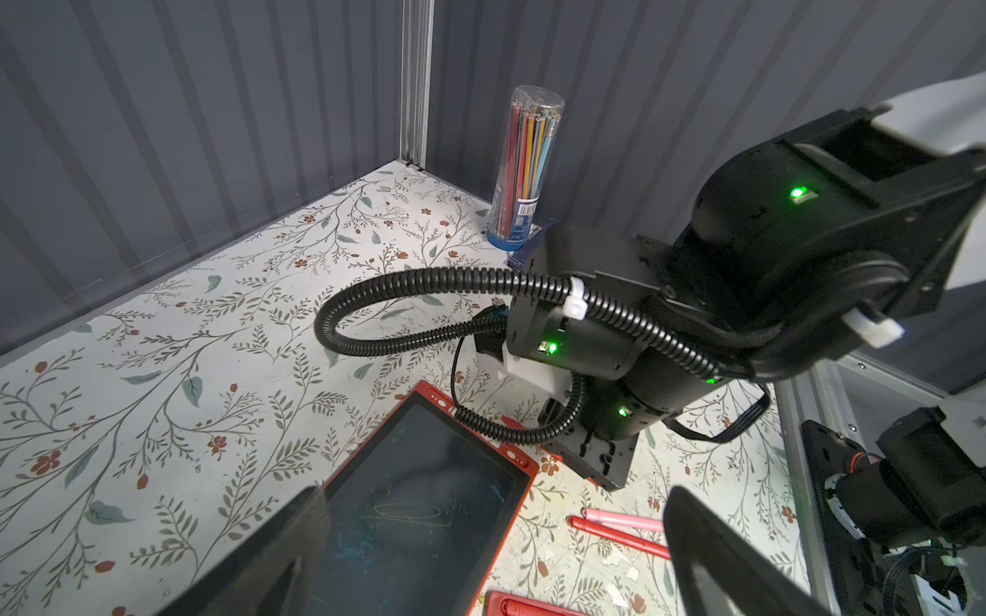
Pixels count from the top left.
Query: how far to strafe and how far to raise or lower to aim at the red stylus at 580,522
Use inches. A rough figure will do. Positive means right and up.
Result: (3, -8)
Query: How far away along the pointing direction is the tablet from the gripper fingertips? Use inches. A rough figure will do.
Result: 5
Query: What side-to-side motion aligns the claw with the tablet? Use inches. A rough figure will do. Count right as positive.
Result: -2
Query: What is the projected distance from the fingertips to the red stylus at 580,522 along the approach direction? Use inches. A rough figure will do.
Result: 5
